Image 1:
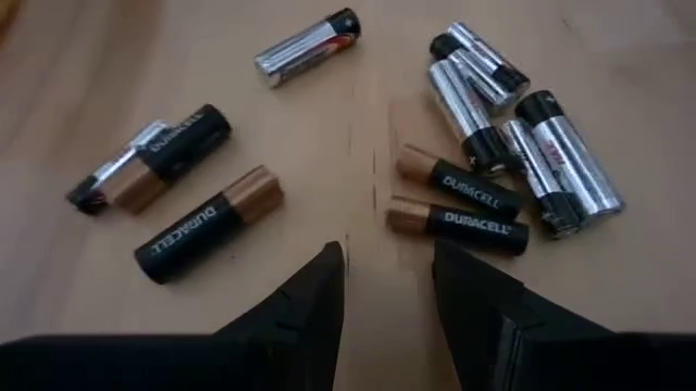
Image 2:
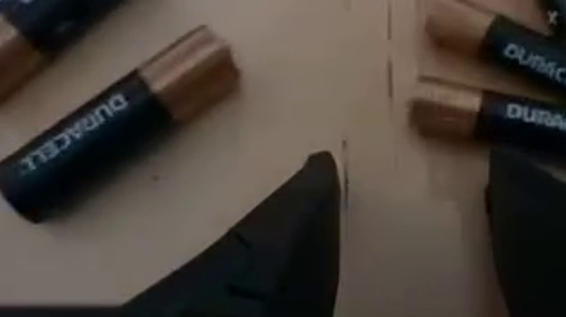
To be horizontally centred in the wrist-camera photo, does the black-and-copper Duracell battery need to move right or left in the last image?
right
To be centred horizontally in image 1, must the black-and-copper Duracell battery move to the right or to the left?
right
